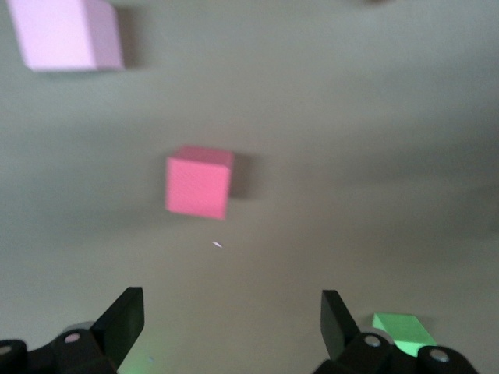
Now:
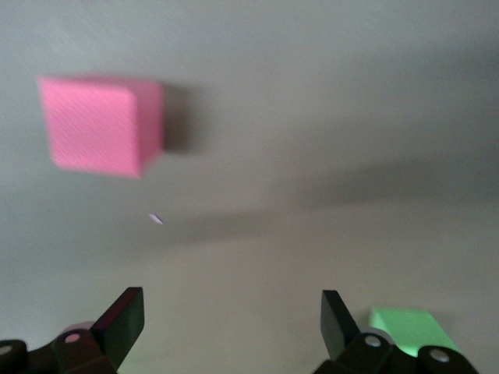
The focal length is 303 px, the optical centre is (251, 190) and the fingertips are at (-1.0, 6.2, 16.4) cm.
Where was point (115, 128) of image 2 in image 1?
[214, 190]
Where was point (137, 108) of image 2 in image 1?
[228, 177]
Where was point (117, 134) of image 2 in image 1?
[214, 194]
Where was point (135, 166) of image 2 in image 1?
[221, 213]
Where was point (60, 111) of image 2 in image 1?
[179, 178]
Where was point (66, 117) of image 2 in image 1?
[182, 181]
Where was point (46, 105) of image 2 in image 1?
[170, 174]
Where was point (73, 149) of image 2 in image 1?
[183, 201]
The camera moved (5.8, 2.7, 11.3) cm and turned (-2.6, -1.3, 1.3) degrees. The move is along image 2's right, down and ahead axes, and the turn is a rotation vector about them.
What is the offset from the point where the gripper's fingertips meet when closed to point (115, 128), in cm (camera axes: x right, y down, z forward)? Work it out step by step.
Same point in image 1: (214, 190)
Lens distortion: small
Corrected for the turn = (214, 190) rotated by (2.6, 1.3, -1.3) degrees = (221, 177)
Shift in x = 221 − 115 = 106 px
Pixels from centre = 221 − 251 = -30 px
Depth = (focal length × move right − pixels from centre × move ahead) / shift = (303 × 5.8 − (-30) × 11.3) / 106 = (1757.4 − (-339)) / 106 = 2096.4 / 106 = 19.8 cm
Right of the camera = (x − centre x) × depth / focal length = (115 − 251) × 19.8 / 303 = -8.9 cm
Down from the camera = (y − centre y) × depth / focal length = (128 − 190) × 19.8 / 303 = -4.1 cm
Offset = (right, down, depth) − fingertips = (-8.9, -4.1, 19.8) − (-1.0, 6.2, 16.4) = (-7.9, -10.3, 3.4) cm
Between the fingers? no
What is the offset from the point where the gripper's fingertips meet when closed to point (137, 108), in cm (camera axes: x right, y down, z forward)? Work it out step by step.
Same point in image 1: (228, 177)
Lens distortion: small
Corrected for the turn = (228, 177) rotated by (2.6, 1.3, -1.3) degrees = (234, 164)
Shift in x = 234 − 137 = 97 px
Pixels from centre = 234 − 251 = -17 px
Depth = (focal length × move right − pixels from centre × move ahead) / shift = (303 × 5.8 − (-17) × 11.3) / 97 = (1757.4 − (-192.1)) / 97 = 1949.5 / 97 = 20.1 cm
Right of the camera = (x − centre x) × depth / focal length = (137 − 251) × 20.1 / 303 = -7.6 cm
Down from the camera = (y − centre y) × depth / focal length = (108 − 190) × 20.1 / 303 = -5.4 cm
Offset = (right, down, depth) − fingertips = (-7.6, -5.4, 20.1) − (-1.0, 6.2, 16.4) = (-6.6, -11.6, 3.7) cm
Between the fingers? no
